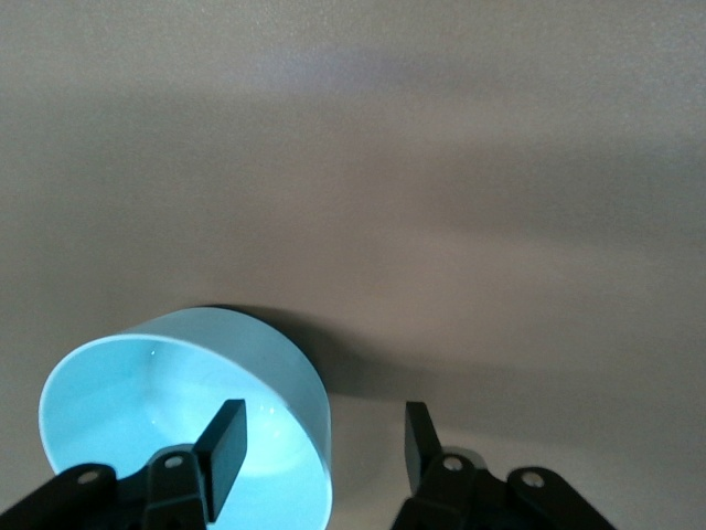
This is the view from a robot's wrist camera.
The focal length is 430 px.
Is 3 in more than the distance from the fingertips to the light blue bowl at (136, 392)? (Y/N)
N
